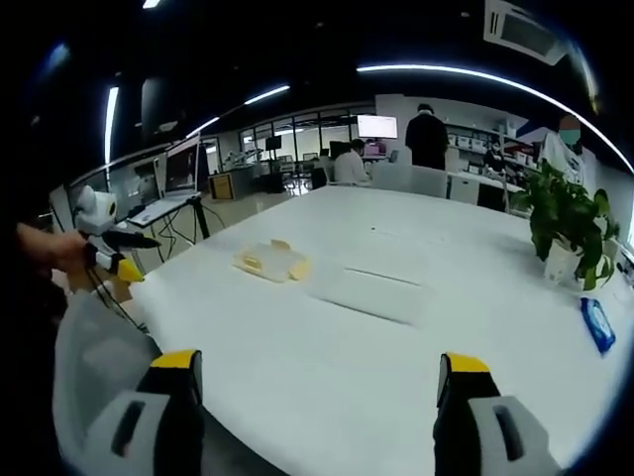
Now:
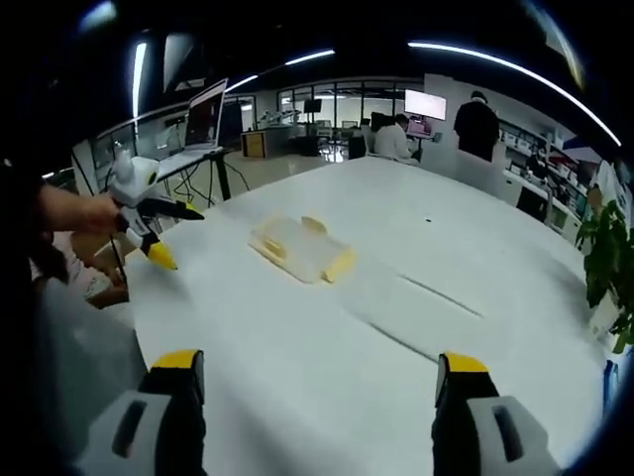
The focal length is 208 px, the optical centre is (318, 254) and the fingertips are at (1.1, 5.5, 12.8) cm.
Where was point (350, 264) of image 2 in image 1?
[310, 267]
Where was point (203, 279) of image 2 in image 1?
[193, 296]
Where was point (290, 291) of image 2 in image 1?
[265, 291]
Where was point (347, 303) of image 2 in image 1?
[310, 291]
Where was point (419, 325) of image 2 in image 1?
[369, 298]
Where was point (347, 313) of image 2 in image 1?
[310, 297]
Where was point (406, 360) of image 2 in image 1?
[362, 321]
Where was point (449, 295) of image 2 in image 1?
[393, 276]
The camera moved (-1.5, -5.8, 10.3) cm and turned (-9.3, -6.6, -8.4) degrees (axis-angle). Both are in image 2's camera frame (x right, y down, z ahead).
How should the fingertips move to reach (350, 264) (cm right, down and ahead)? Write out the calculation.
In image 1: (310, 267)
Lens distortion: small
Without the rotation = (310, 267) rotated by (9.3, 6.6, 8.4) degrees = (335, 234)
Parallax in y = 234 - 264 = -30 px
Pixels from centre = 234 - 254 = -20 px
Depth = (focal length * move down - pixels from centre * move ahead) / parallax = (208 * (-5.8) - (-20) * 10.3) / (-30) = (-1206.4 - (-206)) / (-30) = -1000.4 / (-30) = 33.3 cm
Right of the camera = (x - centre x) * depth / focal length = (350 - 318) * 33.3 / 208 = 5.1 cm
Down from the camera = (y - centre y) * depth / focal length = (264 - 254) * 33.3 / 208 = 1.6 cm
From the fingertips = (right, down, depth) - fingertips = (5.1, 1.6, 33.3) - (1.1, 5.5, 12.8) = (4.0, -3.9, 20.5) cm
Between the fingers? no
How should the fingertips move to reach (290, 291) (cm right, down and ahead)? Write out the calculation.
In image 1: (265, 291)
Lens distortion: small
Without the rotation = (265, 291) rotated by (9.3, 6.6, 8.4) degrees = (288, 250)
Parallax in y = 250 - 291 = -41 px
Pixels from centre = 250 - 254 = -4 px
Depth = (focal length * move down - pixels from centre * move ahead) / parallax = (208 * (-5.8) - (-4) * 10.3) / (-41) = (-1206.4 - (-41.2)) / (-41) = -1165.2 / (-41) = 28.4 cm
Right of the camera = (x - centre x) * depth / focal length = (290 - 318) * 28.4 / 208 = -3.8 cm
Down from the camera = (y - centre y) * depth / focal length = (291 - 254) * 28.4 / 208 = 5.1 cm
From the fingertips = (right, down, depth) - fingertips = (-3.8, 5.1, 28.4) - (1.1, 5.5, 12.8) = (-4.9, -0.4, 15.6) cm
Between the fingers? no
